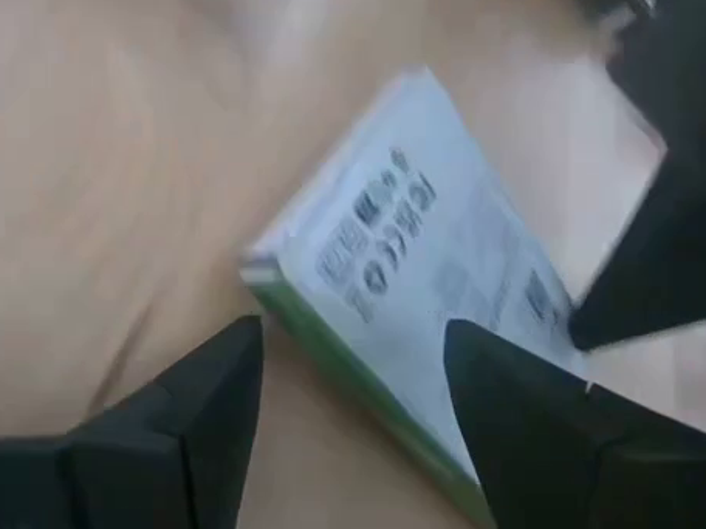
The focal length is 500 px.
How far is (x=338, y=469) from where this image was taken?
11.1 centimetres

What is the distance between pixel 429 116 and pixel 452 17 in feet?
0.235

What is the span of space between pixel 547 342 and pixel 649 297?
3.1 cm

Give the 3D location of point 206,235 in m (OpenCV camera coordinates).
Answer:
(-0.030, -0.006, 0.103)

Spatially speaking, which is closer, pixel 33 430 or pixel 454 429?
pixel 33 430

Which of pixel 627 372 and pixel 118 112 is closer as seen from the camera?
pixel 118 112

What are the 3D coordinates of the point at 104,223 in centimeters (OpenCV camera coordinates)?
(-4.6, -0.8, 9.0)

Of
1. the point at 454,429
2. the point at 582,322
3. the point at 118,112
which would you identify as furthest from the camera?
the point at 582,322

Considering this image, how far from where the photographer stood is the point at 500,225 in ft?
0.494

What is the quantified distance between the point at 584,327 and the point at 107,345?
14.5 centimetres

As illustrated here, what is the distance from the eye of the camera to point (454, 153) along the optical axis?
14.1 centimetres

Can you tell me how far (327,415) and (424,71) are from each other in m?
0.094

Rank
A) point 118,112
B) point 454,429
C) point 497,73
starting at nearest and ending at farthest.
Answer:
1. point 118,112
2. point 454,429
3. point 497,73

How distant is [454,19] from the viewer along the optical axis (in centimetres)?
18.7

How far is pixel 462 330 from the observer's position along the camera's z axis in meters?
0.102

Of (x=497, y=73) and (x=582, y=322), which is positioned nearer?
(x=582, y=322)

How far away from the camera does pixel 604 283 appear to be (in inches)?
6.44

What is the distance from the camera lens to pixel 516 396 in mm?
82

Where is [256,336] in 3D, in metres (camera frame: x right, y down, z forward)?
(-0.019, 0.014, 0.100)

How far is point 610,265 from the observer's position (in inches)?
6.35

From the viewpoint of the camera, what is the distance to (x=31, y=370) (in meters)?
0.077

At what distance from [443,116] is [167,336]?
0.094m
